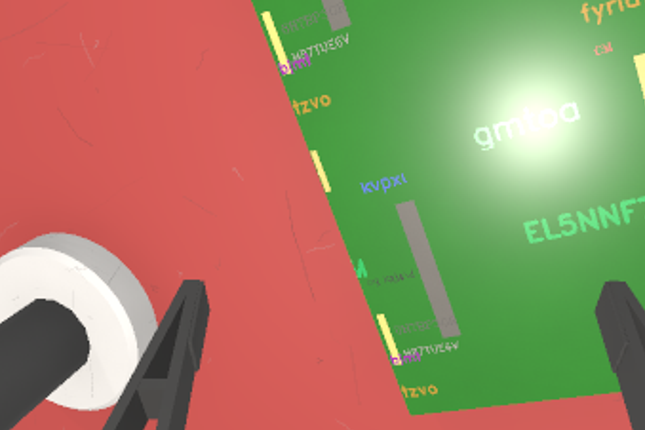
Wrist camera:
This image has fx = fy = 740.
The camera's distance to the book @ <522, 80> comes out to 0.241 m.
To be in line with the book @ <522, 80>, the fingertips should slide 0.045 m to the right.
